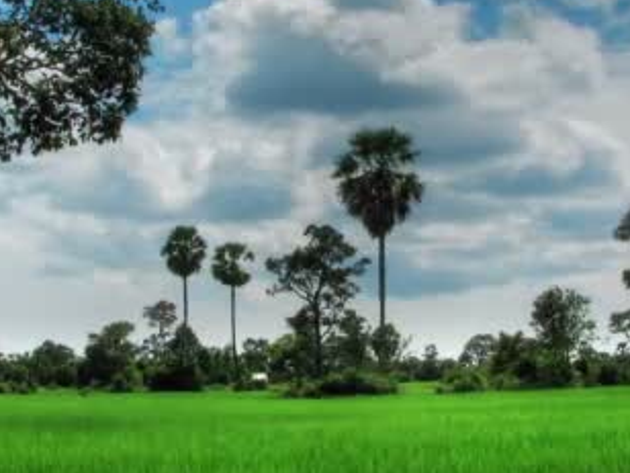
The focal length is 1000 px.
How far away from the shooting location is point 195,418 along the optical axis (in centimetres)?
2994

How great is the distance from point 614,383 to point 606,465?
60.6 meters

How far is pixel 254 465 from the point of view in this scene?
1201cm

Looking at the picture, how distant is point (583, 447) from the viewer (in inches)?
537

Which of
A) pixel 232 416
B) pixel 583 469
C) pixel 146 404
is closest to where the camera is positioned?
pixel 583 469

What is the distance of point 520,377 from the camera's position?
2845 inches

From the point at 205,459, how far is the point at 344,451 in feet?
6.67

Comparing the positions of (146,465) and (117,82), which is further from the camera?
(117,82)

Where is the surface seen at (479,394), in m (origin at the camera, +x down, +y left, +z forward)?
(9.44, -9.88, 59.60)

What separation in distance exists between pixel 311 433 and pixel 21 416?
620 inches

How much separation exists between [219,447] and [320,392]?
165 ft

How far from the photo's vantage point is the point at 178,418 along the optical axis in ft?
98.4

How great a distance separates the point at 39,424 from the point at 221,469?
1534cm

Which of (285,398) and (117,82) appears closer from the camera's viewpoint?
(117,82)

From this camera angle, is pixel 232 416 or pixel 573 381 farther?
pixel 573 381

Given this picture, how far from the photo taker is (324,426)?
22.7 metres

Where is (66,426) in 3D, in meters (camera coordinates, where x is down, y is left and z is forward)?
(4.56, 5.94, 24.27)

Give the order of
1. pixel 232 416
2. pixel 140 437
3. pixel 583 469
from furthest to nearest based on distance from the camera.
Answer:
pixel 232 416, pixel 140 437, pixel 583 469

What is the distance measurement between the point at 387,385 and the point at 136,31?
4575 centimetres

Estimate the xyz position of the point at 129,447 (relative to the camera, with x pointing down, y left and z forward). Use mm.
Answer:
(3332, 2920, 15977)

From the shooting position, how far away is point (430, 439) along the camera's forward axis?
1624 cm

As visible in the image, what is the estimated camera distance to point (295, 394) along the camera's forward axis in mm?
65790

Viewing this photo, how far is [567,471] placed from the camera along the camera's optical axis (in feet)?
33.6
